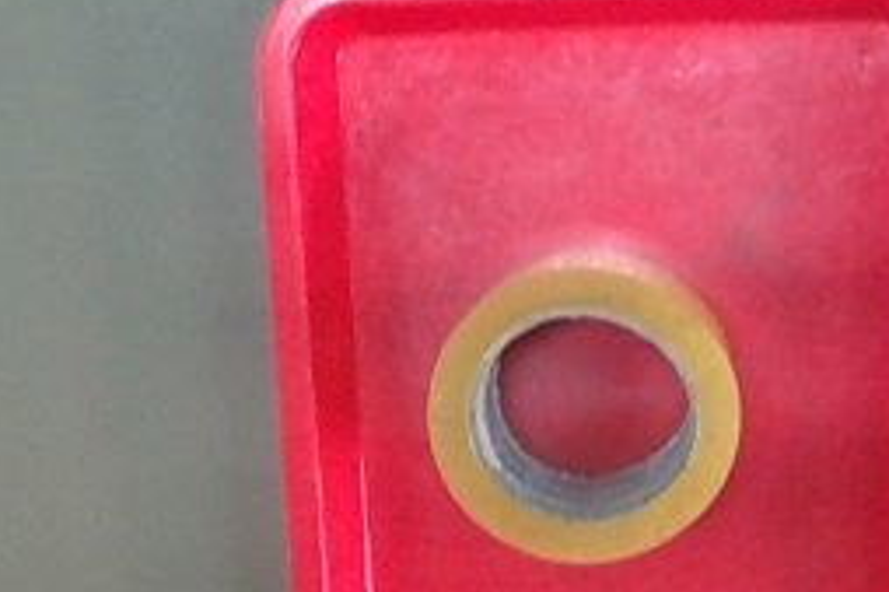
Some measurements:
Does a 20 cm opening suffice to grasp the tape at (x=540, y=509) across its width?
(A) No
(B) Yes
B
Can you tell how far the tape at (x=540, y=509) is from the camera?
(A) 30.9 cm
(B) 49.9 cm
B
